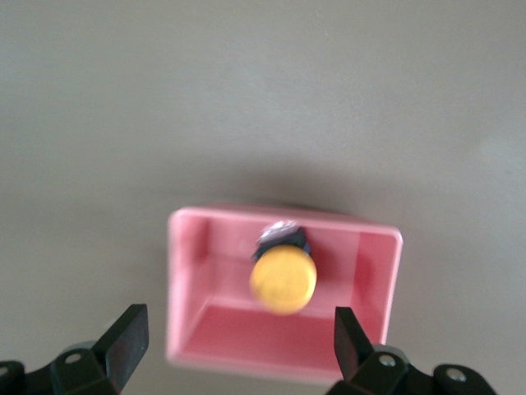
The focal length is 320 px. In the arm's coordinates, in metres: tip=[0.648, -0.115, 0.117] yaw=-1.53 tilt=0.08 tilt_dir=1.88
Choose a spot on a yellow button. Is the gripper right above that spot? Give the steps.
Yellow button: pixel (283, 273)
Going straight down, the gripper lands at: (251, 287)
Error right in the picture ≈ 0.020 m
Error up in the picture ≈ 0.009 m
Picture right, in the arm's axes = (cos(yaw), sin(yaw)) = (cos(-1.53), sin(-1.53)) = (0.041, -0.999)
Picture up, in the arm's axes = (-sin(yaw), cos(yaw)) = (0.999, 0.041)
Move = error right · picture right + error up · picture up = 0.020 · (0.041, -0.999) + 0.009 · (0.999, 0.041) = (0.010, -0.020) m
Target = tip + move = (0.648, -0.115) + (0.010, -0.020) = (0.658, -0.135) m
Length of the move = √(0.010² + (-0.020)²) = 0.022 m
Lined up (within 0.02 m)? 0.022 ≥ 0.02, so no
